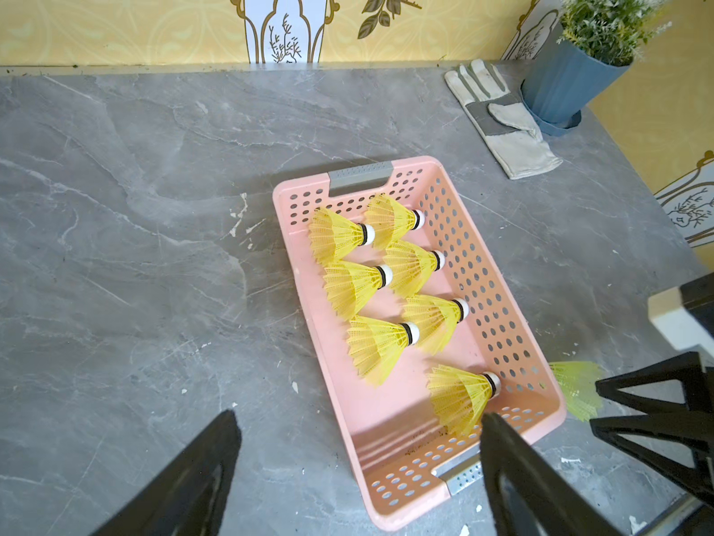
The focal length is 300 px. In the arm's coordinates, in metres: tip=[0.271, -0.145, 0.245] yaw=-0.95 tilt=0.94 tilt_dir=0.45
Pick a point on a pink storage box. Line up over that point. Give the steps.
Pink storage box: pixel (415, 464)
Going straight down, the gripper lands at: (302, 418)
Error right in the image: about 0.105 m
Error up in the image: about -0.036 m
Image right, in the arm's axes = (cos(yaw), sin(yaw)) = (cos(-0.95), sin(-0.95)) = (0.582, -0.813)
Image up, in the arm's axes = (-sin(yaw), cos(yaw)) = (0.813, 0.582)
Move = error right * image right + error up * image up = 0.105 * (0.582, -0.813) + (-0.036) * (0.813, 0.582) = (0.032, -0.106) m
Goal = tip + move = (0.271, -0.145) + (0.032, -0.106) = (0.303, -0.251) m
Length of the move = sqrt(0.032^2 + (-0.106)^2) = 0.111 m
Lined up already (within 0.02 m)? 0.111 >= 0.02, so no
